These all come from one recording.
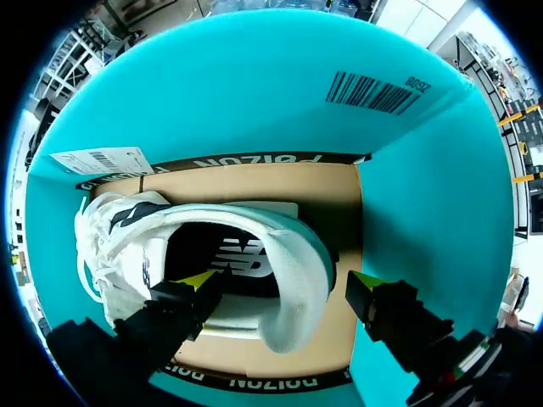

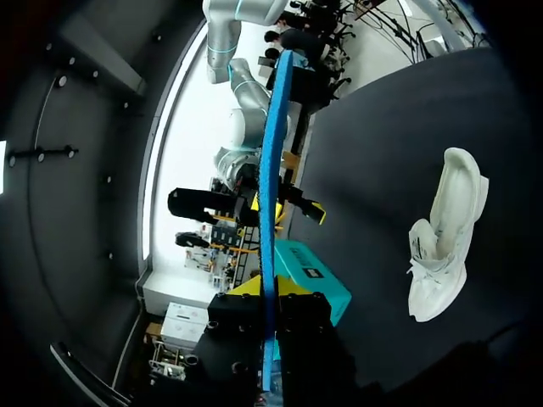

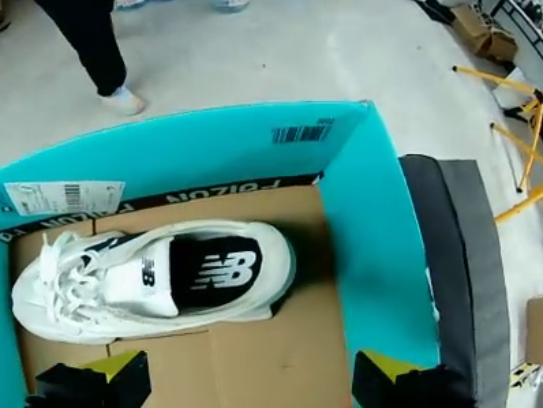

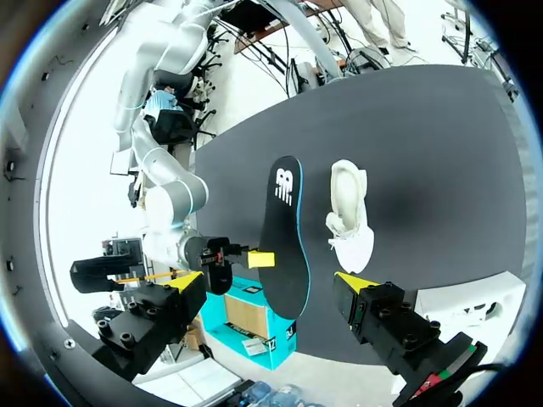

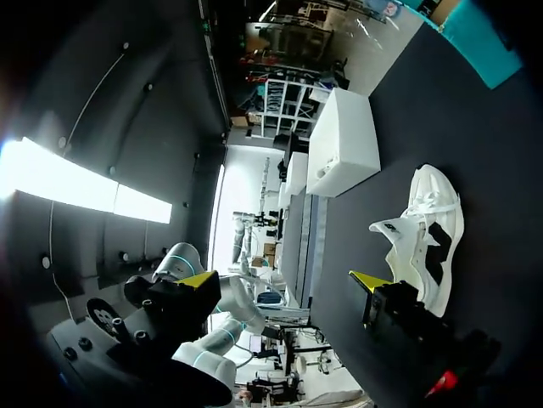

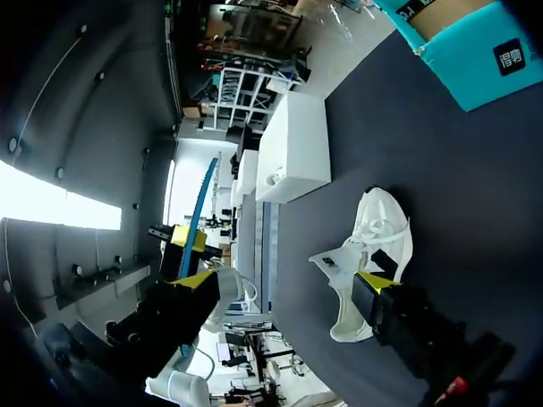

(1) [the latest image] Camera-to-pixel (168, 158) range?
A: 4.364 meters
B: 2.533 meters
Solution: A
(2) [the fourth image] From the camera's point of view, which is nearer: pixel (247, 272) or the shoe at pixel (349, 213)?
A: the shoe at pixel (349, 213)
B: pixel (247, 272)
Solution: A
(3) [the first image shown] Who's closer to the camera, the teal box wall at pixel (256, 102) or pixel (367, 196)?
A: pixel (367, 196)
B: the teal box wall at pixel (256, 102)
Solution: B
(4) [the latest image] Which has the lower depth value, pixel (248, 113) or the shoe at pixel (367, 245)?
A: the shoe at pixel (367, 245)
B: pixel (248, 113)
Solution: A
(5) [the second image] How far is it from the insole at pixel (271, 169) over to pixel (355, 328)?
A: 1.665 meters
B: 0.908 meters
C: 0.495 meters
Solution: C
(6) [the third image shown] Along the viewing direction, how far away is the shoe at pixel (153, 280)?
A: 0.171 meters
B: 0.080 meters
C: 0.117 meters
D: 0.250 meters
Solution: A
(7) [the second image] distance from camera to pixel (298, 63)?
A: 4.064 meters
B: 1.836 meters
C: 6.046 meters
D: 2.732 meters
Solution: B
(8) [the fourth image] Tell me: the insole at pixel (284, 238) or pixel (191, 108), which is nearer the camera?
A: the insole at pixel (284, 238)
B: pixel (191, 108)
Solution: A
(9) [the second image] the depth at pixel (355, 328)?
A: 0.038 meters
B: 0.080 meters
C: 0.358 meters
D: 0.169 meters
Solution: C
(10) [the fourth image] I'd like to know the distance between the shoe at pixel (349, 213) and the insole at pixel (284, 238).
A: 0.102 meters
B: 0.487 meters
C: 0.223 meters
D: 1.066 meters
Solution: C
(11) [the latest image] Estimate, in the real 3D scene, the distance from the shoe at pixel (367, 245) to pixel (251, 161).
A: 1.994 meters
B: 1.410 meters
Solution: B
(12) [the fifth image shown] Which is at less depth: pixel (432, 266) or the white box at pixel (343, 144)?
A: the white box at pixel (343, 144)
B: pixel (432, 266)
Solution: B
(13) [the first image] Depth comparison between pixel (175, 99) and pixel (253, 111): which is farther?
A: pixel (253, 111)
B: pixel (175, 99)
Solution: A
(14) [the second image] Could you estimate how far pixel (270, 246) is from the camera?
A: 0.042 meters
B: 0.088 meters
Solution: B
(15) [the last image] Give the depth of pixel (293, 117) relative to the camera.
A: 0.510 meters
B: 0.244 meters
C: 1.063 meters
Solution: A
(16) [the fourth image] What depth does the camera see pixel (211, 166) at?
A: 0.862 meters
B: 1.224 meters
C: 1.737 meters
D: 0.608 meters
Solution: A
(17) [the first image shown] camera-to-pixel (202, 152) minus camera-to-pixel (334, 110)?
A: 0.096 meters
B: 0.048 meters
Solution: B
